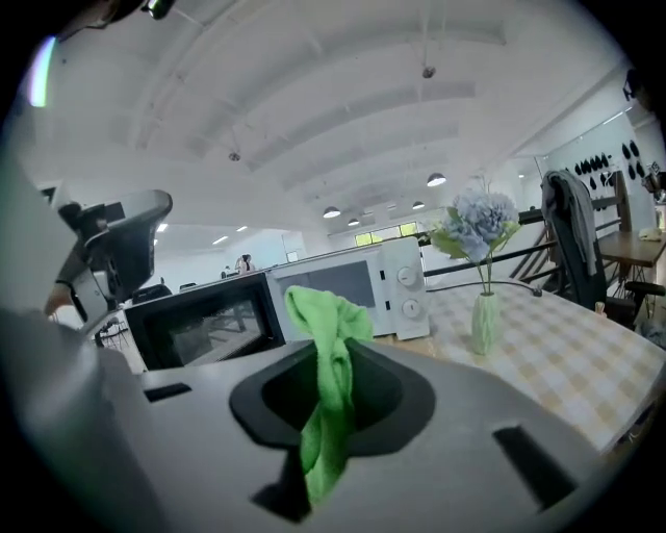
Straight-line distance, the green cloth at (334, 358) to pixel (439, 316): 0.45 metres.
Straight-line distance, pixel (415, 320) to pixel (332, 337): 0.30 metres.
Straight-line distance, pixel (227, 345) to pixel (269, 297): 0.17 metres.
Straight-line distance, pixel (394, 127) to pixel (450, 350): 4.34 metres.
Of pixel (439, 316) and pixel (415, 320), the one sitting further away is pixel (439, 316).
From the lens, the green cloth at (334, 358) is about 0.10 metres away.
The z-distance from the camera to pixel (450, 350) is 0.26 metres.
